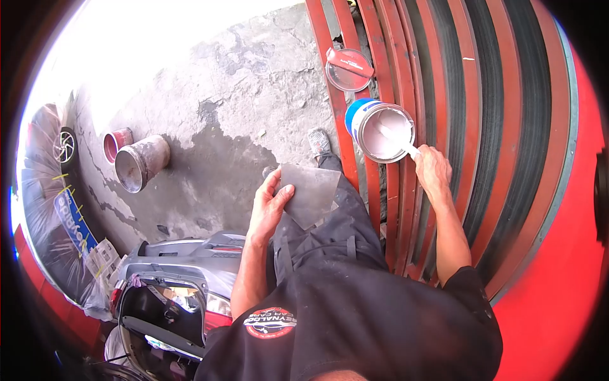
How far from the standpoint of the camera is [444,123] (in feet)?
1.68

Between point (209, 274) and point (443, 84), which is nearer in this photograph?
point (443, 84)

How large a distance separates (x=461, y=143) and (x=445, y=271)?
534 mm

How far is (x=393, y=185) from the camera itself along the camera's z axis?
0.80 m

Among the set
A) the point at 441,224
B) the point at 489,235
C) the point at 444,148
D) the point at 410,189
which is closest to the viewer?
the point at 441,224

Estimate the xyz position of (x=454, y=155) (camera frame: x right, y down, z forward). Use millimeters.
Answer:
(584, -178, 657)

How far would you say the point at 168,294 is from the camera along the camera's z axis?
1132 mm

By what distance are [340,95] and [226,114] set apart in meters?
0.78

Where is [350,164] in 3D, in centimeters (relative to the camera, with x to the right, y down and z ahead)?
(13.6, -13.0, 73.6)

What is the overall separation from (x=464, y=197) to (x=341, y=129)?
49.6 centimetres

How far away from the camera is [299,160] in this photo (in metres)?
1.24

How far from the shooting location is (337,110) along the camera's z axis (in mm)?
626

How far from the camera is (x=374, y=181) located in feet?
2.54

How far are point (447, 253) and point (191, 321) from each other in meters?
1.87

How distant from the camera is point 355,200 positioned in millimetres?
648

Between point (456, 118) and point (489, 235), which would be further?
point (456, 118)

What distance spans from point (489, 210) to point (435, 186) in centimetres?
24.8

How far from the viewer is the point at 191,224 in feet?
4.88

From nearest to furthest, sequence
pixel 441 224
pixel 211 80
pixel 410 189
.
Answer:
pixel 441 224 < pixel 410 189 < pixel 211 80

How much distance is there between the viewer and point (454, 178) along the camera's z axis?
705mm

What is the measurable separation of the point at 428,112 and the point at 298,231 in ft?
2.66

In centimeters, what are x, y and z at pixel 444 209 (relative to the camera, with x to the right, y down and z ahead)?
(27.3, 2.5, 34.9)

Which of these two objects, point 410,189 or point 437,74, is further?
point 410,189
